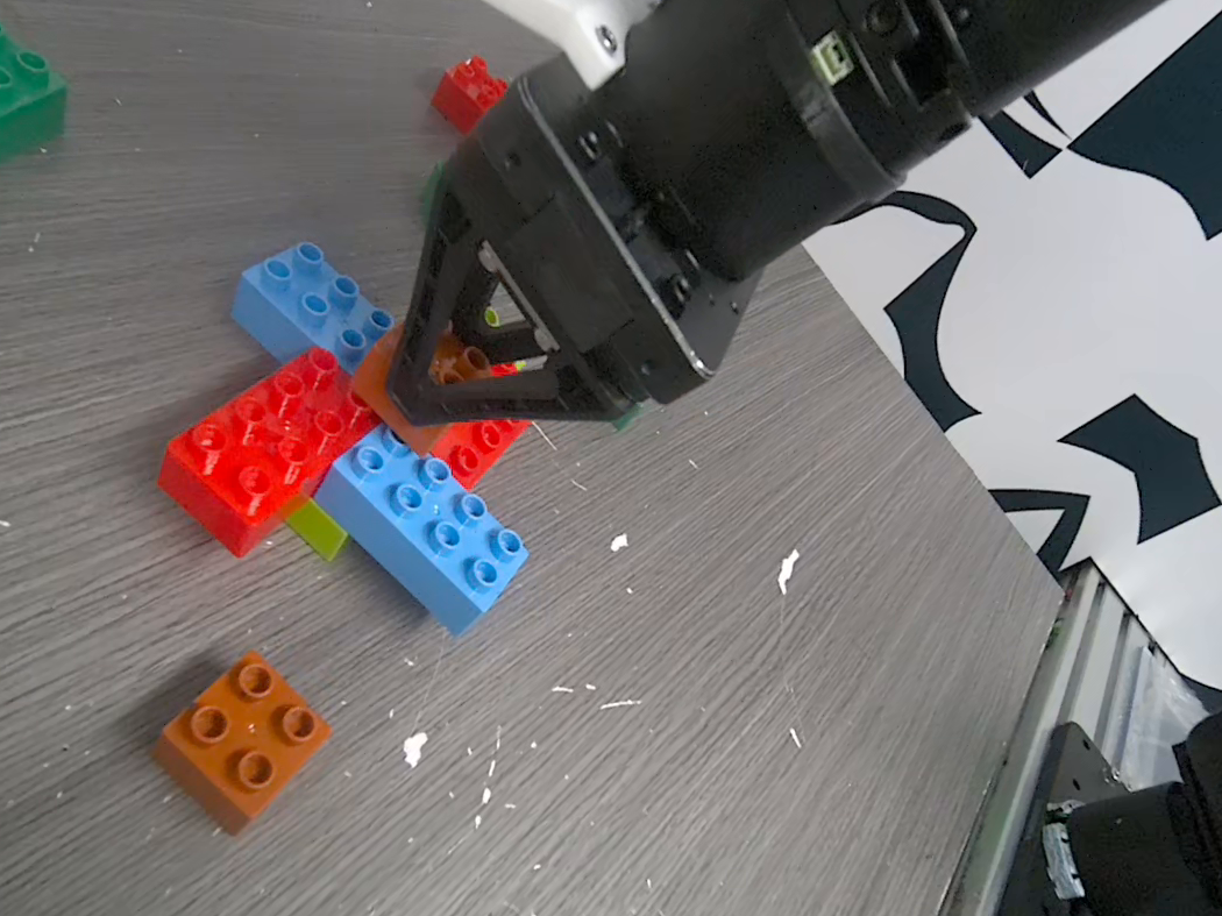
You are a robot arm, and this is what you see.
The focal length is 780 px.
From the orange-brown square brick at 247,738, is the blue brick at 395,501 down or up in the frame?
Answer: Up
From what you can see, is the blue brick at 395,501 narrow enough to fit between fingers opened to 20 millimetres?
Answer: No
